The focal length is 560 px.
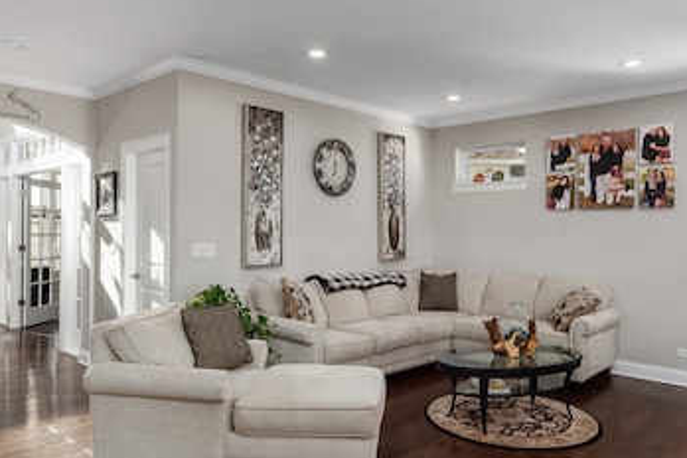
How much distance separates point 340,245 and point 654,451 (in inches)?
128

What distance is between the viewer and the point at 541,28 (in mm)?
3712

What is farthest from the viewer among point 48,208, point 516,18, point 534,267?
point 48,208

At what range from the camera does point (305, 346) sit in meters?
4.31

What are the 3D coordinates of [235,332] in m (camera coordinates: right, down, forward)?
(-0.70, 0.67, 3.60)

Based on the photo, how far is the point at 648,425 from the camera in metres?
3.87

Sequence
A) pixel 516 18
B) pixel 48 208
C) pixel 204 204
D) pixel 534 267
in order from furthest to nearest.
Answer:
pixel 48 208 → pixel 534 267 → pixel 204 204 → pixel 516 18

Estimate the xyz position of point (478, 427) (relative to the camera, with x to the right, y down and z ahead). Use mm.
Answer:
(916, 1345, 3755)

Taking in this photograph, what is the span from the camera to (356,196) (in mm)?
5892

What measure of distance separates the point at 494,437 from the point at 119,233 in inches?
142

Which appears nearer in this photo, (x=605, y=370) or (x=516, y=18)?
(x=516, y=18)

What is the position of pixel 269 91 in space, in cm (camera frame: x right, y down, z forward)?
(-67, -124, 504)

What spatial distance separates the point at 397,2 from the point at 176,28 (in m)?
1.51

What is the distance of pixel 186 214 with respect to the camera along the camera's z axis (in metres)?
4.41

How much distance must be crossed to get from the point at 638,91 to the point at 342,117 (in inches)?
111

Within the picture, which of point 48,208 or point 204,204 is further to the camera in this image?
point 48,208

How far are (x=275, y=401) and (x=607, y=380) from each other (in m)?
3.59

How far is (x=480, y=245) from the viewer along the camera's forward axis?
633 cm

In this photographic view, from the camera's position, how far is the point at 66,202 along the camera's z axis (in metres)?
5.86

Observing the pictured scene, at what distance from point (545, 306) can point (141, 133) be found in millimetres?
4105

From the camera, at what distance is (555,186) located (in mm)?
5686

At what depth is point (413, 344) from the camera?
5.16 m

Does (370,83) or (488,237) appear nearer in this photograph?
(370,83)
